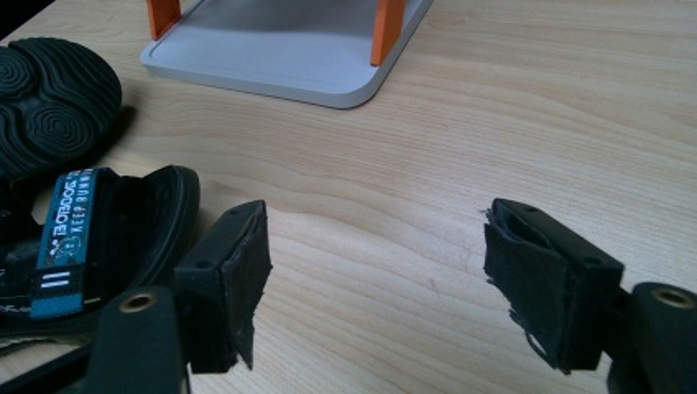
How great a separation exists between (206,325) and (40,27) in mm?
593

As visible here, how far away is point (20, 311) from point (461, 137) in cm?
23.6

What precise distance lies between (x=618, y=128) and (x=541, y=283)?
0.161m

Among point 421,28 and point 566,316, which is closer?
point 566,316

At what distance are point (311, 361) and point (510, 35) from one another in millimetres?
243

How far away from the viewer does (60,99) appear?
0.263 metres

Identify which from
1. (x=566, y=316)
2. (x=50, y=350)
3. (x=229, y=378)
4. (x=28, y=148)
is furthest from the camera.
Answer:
(x=28, y=148)

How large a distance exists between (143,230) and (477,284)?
170 millimetres

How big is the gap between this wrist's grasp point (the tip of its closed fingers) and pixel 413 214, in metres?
0.082

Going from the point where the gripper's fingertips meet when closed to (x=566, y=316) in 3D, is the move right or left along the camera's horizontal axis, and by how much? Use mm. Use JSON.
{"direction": "right", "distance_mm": 34}

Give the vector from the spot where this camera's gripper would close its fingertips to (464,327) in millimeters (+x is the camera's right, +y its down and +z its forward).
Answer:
(42, 50, 42)

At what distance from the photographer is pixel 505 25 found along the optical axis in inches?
9.97

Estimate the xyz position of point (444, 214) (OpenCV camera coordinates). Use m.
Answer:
(0.050, 0.009, 0.186)

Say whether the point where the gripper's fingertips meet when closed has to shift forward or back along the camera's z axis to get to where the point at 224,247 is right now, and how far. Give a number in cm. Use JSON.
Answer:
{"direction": "back", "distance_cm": 3.9}

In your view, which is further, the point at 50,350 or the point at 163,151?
the point at 163,151

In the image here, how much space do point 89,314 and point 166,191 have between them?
0.227 ft

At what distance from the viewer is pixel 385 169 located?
0.688ft

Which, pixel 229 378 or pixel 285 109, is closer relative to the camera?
pixel 229 378

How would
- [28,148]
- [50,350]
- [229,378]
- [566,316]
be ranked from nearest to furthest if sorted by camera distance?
[566,316] < [229,378] < [50,350] < [28,148]

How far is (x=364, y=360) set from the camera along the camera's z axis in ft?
0.515

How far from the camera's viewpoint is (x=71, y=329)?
6.83 inches

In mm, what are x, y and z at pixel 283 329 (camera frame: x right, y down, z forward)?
(-31, 64, 173)

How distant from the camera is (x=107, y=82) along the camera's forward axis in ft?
0.955

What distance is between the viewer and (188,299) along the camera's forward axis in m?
0.066

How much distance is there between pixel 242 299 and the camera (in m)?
0.076

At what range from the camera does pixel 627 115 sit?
0.629 feet

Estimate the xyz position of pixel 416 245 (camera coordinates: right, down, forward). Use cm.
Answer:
(3.5, 2.5, 18.0)
